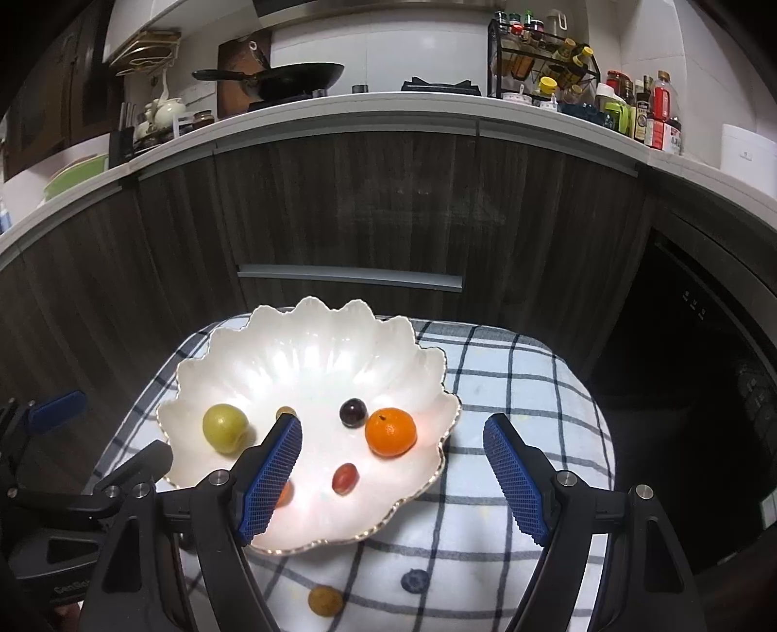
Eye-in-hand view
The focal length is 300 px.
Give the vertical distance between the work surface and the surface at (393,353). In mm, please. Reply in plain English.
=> Its height is 38 mm.
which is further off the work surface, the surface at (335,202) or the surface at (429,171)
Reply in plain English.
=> It's the surface at (429,171).
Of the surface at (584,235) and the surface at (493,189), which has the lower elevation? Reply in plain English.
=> The surface at (584,235) is lower.
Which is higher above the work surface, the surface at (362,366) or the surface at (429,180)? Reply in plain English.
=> It's the surface at (429,180).
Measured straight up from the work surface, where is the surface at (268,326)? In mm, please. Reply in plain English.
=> Its height is 55 mm.
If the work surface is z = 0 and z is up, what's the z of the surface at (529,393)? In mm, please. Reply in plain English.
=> It's 0 mm up.
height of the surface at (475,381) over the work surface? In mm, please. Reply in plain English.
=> It's 0 mm up.
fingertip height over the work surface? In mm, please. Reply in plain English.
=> The tips are 150 mm up.
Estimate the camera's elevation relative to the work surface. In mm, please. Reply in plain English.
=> The camera is at 260 mm.
